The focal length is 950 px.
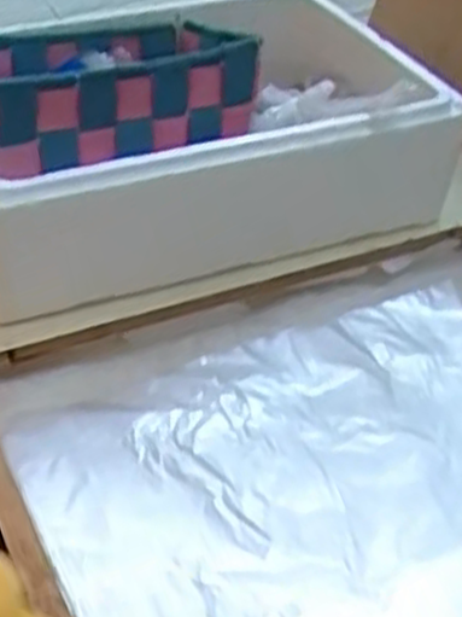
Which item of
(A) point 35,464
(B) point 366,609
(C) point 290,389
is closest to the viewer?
(B) point 366,609

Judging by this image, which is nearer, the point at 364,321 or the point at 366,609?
the point at 366,609

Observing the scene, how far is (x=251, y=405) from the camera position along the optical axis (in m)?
0.548

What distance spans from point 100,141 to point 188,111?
6.0cm

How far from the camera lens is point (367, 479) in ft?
1.692

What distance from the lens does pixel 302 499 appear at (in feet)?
1.634

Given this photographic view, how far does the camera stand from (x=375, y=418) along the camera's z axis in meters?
0.554

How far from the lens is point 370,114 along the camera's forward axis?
0.590 meters

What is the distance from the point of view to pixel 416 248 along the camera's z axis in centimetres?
65.5

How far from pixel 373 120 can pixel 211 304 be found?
0.144m

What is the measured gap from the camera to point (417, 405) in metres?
0.567

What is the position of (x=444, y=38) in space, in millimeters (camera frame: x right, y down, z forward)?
(158, -199, 760)

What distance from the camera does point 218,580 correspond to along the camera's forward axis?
1.484 ft

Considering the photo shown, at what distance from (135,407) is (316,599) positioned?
0.153 meters

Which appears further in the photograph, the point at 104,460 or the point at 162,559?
the point at 104,460

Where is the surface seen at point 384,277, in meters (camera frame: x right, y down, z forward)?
(0.101, -0.020, 0.652)

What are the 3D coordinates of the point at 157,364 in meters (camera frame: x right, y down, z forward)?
(-0.044, 0.033, 0.568)

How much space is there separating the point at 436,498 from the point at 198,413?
0.137m

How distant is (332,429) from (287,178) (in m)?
0.150

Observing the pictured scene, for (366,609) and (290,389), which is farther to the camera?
(290,389)

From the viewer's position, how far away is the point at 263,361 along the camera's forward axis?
56.8cm

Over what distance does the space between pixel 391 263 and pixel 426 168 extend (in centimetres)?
6.6

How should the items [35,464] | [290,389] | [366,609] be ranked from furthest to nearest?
[290,389] > [35,464] > [366,609]
